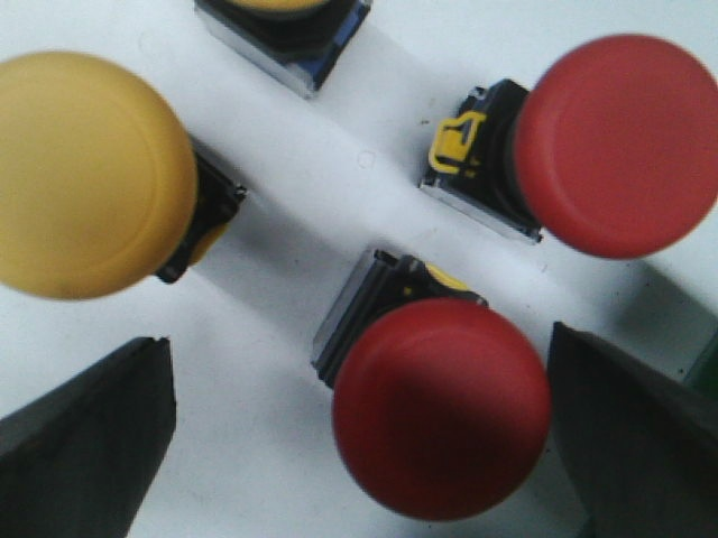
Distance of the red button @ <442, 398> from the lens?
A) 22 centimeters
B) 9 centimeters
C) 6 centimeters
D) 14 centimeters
B) 9 centimeters
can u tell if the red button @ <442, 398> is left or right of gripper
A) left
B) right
B) right
